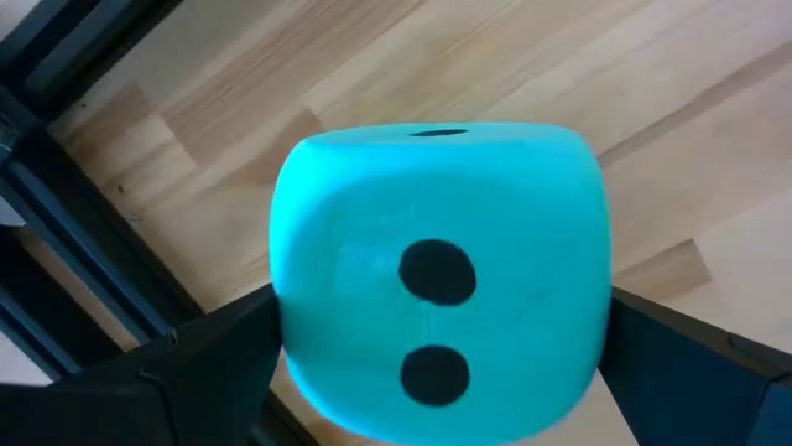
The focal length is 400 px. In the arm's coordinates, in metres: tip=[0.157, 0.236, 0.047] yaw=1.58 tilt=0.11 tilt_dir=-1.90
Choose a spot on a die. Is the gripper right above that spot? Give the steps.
Die: pixel (441, 240)
Where the gripper would land: (436, 296)
Gap right in the image ≈ 0.001 m
Gap up in the image ≈ 0.023 m
Image right, in the arm's axes = (cos(yaw), sin(yaw)) = (cos(1.58), sin(1.58)) = (-0.009, 1.000)
Image up, in the arm's axes = (-sin(yaw), cos(yaw)) = (-1.000, -0.009)
Move = gap right × image right + gap up × image up = 0.001 × (-0.009, 1.000) + 0.023 × (-1.000, -0.009) = (-0.023, 0.001) m
Goal = tip + move = (0.157, 0.236) + (-0.023, 0.001) = (0.134, 0.237) m
Distance to move = √((-0.023)² + 0.001²) = 0.023 m
Lined up (within 0.02 m)? 0.023 ≥ 0.02, so no
